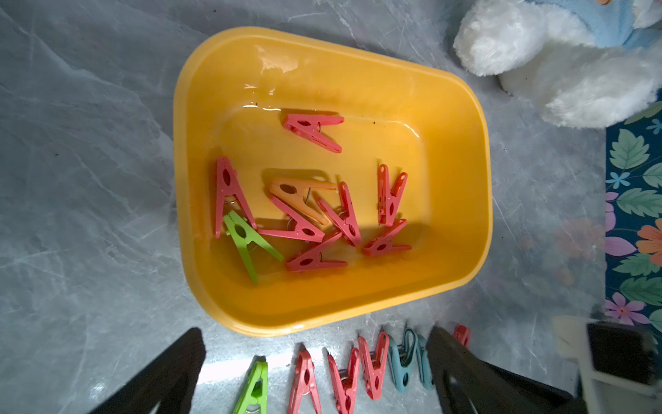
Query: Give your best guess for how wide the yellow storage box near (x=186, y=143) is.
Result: ~166 mm
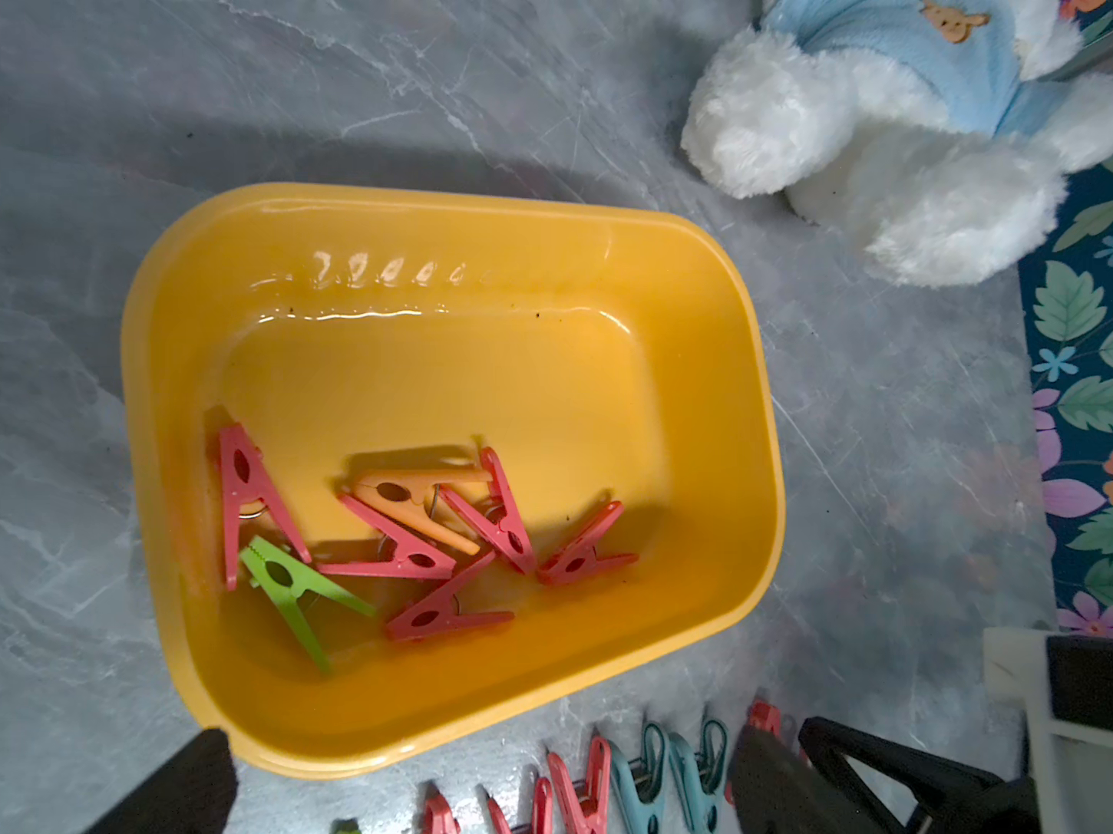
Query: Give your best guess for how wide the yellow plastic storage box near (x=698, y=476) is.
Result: ~167 mm
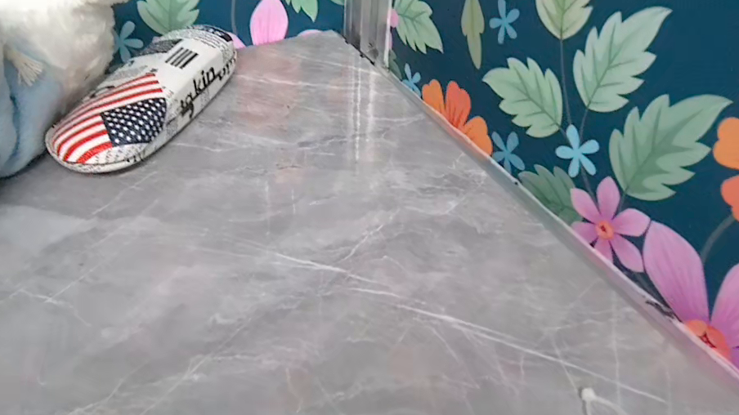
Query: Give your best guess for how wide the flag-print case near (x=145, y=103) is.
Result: ~59 mm
